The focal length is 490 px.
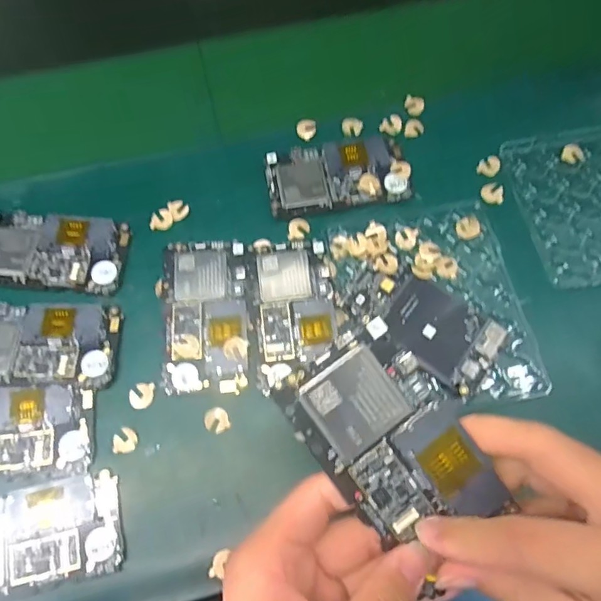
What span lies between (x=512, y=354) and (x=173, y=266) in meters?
0.279

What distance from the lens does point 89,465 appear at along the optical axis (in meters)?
0.353

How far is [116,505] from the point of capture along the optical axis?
0.345 m

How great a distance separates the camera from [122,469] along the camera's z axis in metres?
0.354

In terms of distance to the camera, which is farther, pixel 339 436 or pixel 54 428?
pixel 54 428

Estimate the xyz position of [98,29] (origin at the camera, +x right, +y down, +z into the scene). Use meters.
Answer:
(-0.457, -0.614, 1.117)

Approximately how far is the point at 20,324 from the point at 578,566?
0.387 metres

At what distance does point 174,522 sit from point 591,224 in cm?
41.0

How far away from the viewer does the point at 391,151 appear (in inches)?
17.68

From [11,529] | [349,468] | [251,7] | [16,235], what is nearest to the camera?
[349,468]

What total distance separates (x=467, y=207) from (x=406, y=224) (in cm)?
5.5

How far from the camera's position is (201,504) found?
0.349m

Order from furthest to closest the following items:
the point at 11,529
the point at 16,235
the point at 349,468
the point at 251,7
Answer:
1. the point at 251,7
2. the point at 16,235
3. the point at 11,529
4. the point at 349,468

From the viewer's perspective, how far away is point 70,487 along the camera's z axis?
13.65 inches

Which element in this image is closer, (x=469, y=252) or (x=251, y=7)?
(x=469, y=252)

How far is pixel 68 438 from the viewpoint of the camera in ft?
1.178

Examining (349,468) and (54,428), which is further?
(54,428)

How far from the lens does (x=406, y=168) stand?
17.38 inches

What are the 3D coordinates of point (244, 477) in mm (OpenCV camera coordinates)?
(-41, 128, 357)

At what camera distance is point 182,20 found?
3.738ft

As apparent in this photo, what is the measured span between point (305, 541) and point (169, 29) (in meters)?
1.230

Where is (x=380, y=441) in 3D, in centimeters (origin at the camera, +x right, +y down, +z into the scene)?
(3.9, 6.9, 24.1)

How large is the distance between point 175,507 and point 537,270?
341mm
